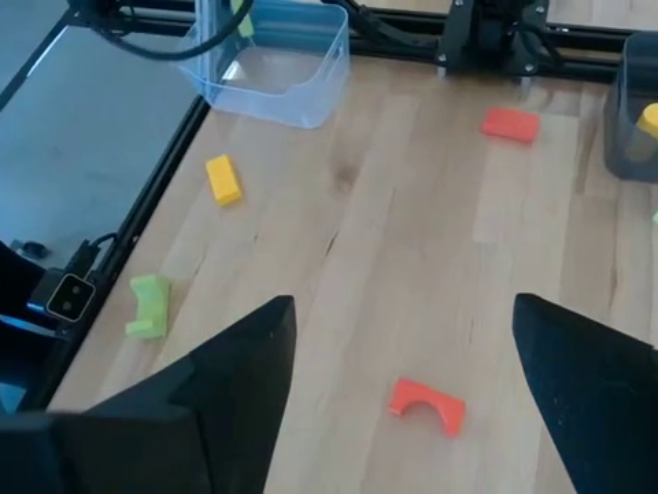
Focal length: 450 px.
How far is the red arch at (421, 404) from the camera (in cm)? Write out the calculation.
Physical size ≈ 6.3 cm
Opposite edges: (392, 392), (462, 421)
Size in pixels = √((462 − 392)² + (421 − 392)²) = 76 px
Depth = focal length × physical size ÷ size in pixels = 450 × 6.3 ÷ 76 = 37.3 cm
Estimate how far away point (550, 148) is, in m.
0.510
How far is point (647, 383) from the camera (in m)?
0.064
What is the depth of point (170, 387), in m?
0.064
